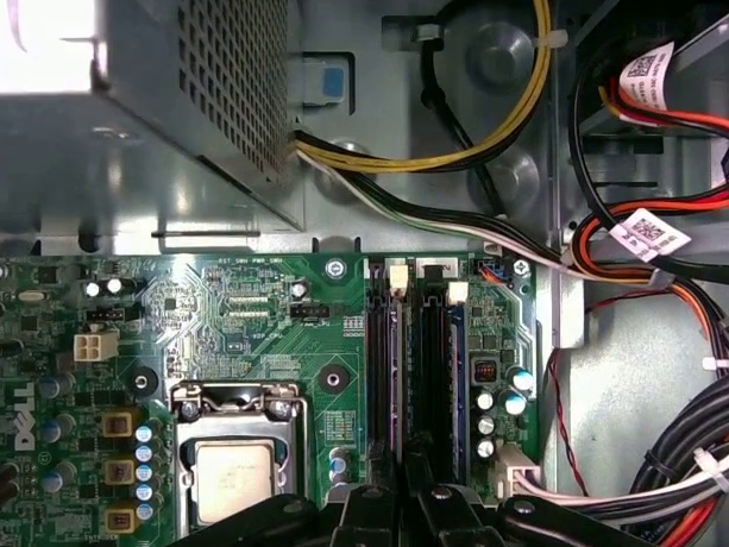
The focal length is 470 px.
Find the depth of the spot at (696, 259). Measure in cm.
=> 12.0
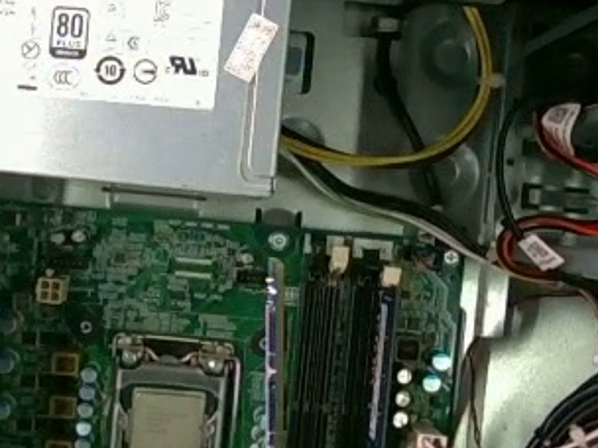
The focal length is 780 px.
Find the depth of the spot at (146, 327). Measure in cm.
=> 32.2
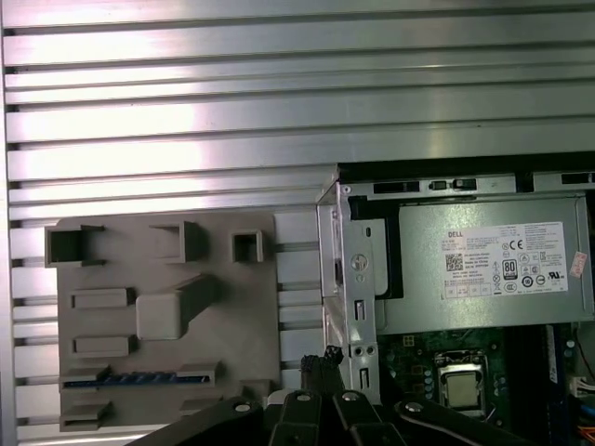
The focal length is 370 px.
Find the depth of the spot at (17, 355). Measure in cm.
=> 36.7
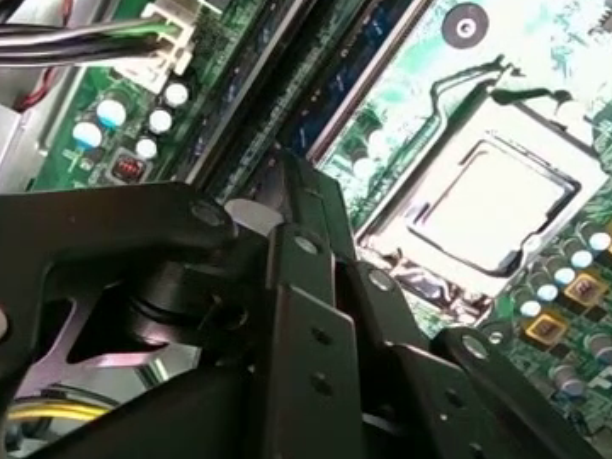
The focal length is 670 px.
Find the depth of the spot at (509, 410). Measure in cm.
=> 10.9
